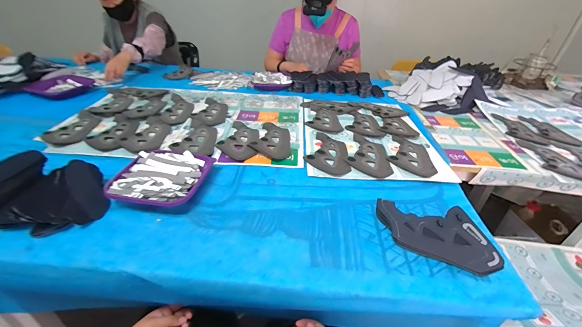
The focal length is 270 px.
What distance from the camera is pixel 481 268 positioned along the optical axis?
1.515 ft

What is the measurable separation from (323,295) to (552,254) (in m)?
0.966

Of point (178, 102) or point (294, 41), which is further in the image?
point (294, 41)

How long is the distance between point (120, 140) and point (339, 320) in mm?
710

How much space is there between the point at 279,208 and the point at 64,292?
0.413 m

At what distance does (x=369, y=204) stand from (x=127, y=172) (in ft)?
1.778

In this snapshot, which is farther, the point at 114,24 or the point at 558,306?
the point at 114,24

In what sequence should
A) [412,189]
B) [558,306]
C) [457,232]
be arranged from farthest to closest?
[558,306] > [412,189] > [457,232]

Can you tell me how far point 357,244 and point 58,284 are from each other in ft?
1.732

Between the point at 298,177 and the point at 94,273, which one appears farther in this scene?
the point at 298,177

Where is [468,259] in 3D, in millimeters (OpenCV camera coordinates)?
(306, 164, 473)

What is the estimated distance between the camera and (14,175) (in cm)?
52.6

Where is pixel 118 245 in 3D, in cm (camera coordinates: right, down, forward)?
(-30.5, 14.4, 48.5)

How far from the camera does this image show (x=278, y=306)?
46.2 centimetres

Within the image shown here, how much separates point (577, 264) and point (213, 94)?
4.656 feet

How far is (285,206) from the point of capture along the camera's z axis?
0.599 m

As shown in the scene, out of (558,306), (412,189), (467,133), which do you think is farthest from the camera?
(467,133)

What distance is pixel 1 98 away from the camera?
0.936 meters

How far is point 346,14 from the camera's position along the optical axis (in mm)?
1481

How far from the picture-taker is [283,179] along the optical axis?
0.672 m

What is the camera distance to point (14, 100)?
0.931 meters

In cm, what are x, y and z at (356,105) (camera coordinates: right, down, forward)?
(26.0, -23.1, 108.4)

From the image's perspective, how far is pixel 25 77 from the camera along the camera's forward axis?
0.955 metres
